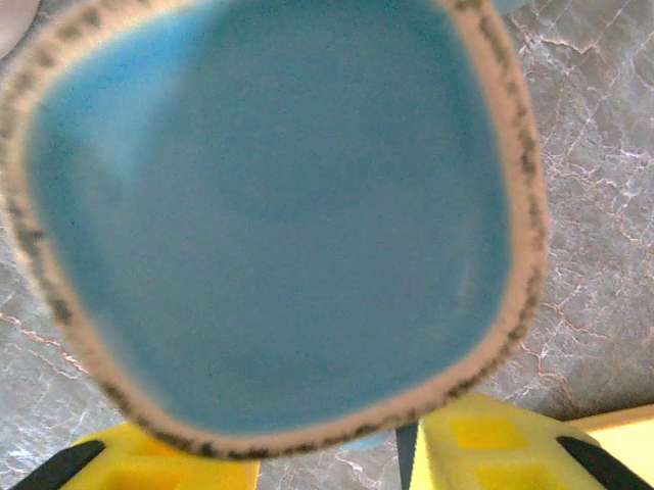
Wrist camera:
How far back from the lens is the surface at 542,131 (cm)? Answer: Roughly 14.2 cm
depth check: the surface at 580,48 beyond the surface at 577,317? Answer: No
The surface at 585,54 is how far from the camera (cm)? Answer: Roughly 13.6 cm
